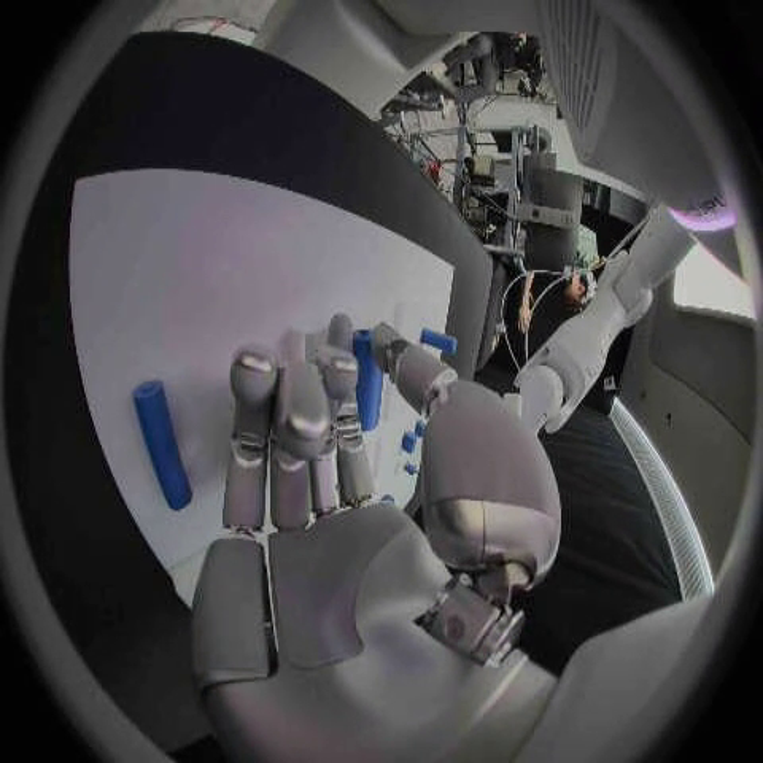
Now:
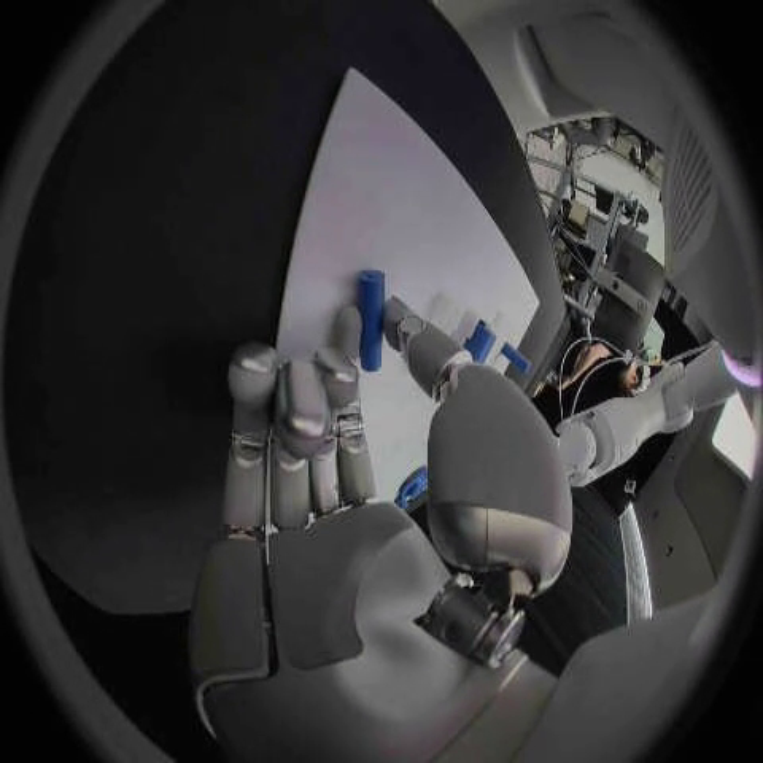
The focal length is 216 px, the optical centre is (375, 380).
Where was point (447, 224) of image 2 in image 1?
[264, 250]
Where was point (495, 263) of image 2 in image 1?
[365, 255]
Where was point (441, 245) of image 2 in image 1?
[264, 279]
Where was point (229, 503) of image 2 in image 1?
on the gripper
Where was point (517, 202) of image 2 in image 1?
[373, 172]
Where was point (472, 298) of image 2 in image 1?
[348, 310]
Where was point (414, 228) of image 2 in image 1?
[214, 284]
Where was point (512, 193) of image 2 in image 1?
[361, 164]
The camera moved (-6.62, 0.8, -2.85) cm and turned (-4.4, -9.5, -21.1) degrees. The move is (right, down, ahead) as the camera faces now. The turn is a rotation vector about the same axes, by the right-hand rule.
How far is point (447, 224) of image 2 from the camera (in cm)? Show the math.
Same point in image 1: (264, 250)
Lens distortion: too large to triangulate
Estimated depth ≈ 12.7 cm
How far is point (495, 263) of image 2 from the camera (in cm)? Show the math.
Same point in image 1: (365, 255)
Lens distortion: too large to triangulate
Estimated depth ≈ 17.5 cm
